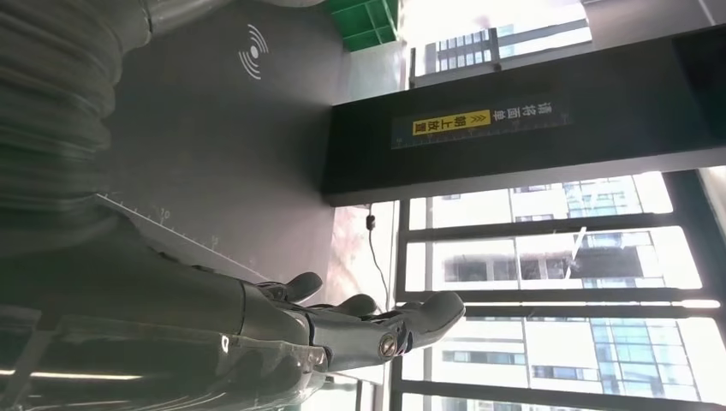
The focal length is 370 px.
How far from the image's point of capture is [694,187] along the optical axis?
2.540m

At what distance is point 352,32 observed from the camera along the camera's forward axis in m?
0.585

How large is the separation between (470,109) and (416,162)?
3.53 inches

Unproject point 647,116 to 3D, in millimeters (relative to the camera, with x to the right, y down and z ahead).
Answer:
(284, -94, 362)

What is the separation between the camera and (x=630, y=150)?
14.04 inches

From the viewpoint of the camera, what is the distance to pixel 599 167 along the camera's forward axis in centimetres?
37.2

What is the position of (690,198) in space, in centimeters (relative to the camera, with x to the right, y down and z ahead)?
(228.1, -8.3, 253.2)

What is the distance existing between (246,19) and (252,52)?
0.103ft

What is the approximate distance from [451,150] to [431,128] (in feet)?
0.137

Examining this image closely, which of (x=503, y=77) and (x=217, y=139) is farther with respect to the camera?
(x=503, y=77)

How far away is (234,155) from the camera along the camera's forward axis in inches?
12.66

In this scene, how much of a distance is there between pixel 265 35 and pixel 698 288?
3159mm

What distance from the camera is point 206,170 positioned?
0.952 ft

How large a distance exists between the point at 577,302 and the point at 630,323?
1.106ft

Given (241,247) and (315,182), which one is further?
(315,182)

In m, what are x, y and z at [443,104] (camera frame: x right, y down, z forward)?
(0.099, -0.130, 0.451)

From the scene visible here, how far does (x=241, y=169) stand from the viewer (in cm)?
32.8

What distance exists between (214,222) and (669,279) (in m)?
3.167

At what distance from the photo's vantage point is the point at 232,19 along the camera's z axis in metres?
0.334

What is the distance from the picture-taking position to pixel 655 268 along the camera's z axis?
8.427 ft
